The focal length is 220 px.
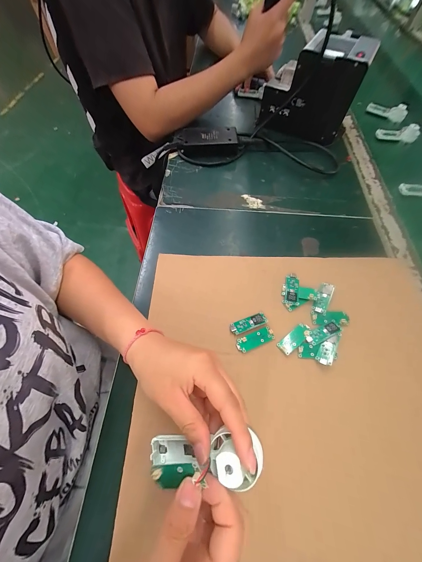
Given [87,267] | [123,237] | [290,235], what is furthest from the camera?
[123,237]

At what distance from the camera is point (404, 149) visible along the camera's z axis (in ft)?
1.793

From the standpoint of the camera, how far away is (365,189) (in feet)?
1.436

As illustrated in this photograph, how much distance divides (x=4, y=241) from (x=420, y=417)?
0.502m

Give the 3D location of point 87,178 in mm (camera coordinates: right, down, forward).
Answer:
(-850, -711, 1530)

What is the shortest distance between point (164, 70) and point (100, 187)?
114.0cm

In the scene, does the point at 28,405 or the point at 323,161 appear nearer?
the point at 28,405

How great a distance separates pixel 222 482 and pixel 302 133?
0.640 meters

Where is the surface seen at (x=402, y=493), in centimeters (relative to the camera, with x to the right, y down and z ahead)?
(21.4, 23.8, 24.7)

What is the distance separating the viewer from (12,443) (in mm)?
163

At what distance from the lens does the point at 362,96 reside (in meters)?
0.617

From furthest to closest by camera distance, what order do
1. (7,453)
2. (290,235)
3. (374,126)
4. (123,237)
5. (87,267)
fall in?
(123,237), (374,126), (290,235), (87,267), (7,453)

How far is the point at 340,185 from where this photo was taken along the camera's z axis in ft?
1.459

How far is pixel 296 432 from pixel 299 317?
13.9 centimetres

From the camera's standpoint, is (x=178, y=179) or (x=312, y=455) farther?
(x=178, y=179)

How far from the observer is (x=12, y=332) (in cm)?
17.0

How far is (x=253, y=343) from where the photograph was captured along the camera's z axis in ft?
0.949

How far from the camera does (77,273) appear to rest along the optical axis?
28.9cm

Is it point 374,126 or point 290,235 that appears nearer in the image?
point 290,235

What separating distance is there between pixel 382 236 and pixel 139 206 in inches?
29.53

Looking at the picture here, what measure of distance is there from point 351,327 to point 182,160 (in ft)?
1.420

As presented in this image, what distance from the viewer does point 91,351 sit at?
0.304 m

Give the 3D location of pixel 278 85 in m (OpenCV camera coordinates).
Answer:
(0.139, -0.404, 0.458)
